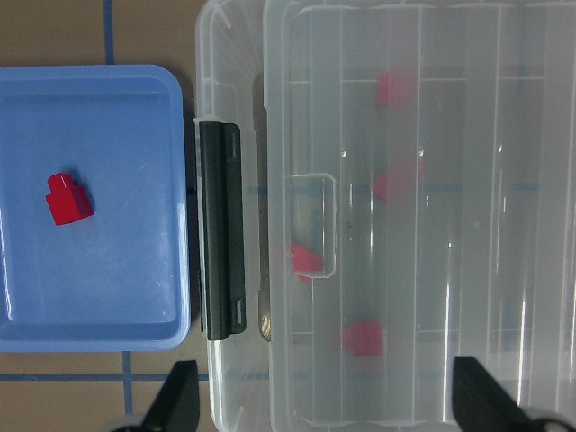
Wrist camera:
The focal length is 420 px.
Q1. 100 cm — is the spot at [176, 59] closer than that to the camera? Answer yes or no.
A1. yes

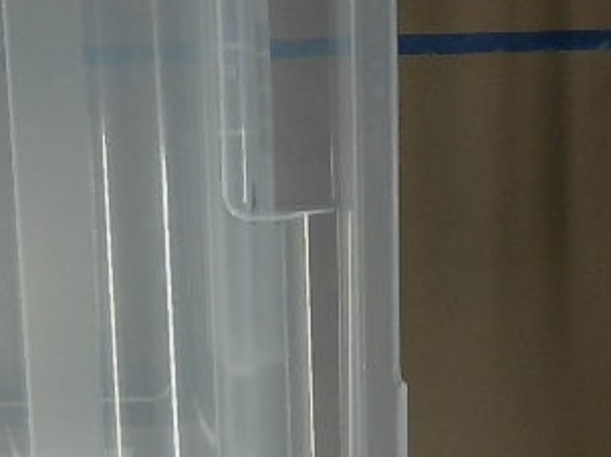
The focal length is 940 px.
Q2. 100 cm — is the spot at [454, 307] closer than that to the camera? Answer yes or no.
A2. yes

